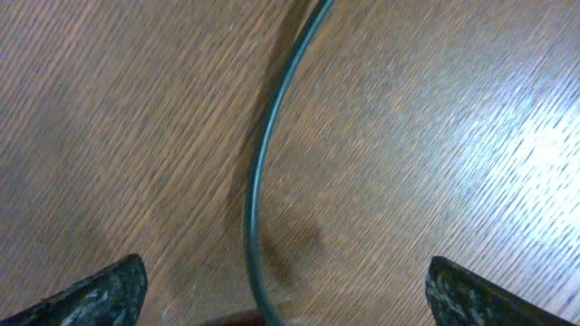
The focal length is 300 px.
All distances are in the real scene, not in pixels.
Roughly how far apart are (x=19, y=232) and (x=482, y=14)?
0.785 feet

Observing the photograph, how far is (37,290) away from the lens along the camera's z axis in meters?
0.14

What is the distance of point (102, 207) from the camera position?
0.14 metres

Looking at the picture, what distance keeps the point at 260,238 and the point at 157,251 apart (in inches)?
1.96

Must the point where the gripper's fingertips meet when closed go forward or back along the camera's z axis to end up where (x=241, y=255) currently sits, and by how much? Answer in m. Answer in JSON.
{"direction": "forward", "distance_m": 0.043}

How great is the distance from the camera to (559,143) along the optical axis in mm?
131

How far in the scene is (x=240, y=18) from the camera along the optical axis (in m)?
0.13

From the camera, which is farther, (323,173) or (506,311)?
(323,173)

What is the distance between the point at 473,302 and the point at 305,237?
0.07 meters

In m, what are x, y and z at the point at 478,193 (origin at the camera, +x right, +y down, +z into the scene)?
(0.087, 0.014, 0.133)

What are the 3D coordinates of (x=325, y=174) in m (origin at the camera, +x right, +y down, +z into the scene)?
(0.018, 0.006, 0.135)

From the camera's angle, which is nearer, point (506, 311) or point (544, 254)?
point (506, 311)

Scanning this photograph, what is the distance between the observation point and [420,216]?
13.5 centimetres

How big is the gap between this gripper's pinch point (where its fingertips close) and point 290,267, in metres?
0.04

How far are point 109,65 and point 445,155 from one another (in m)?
0.16

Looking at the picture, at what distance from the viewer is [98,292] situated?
0.07m

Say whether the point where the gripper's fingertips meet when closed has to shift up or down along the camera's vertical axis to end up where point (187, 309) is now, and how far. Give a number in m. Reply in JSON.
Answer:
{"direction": "down", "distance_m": 0.036}

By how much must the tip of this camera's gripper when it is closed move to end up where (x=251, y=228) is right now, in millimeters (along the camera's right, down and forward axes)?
(-16, -5, 36)

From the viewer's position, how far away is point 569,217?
13.2 centimetres

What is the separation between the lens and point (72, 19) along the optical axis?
13.6 centimetres

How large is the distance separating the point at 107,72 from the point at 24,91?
0.136ft

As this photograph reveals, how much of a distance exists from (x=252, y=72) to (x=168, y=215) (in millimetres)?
78

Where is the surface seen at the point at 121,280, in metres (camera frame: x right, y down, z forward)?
(-0.046, 0.033, 0.082)

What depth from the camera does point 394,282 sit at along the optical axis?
5.36 inches
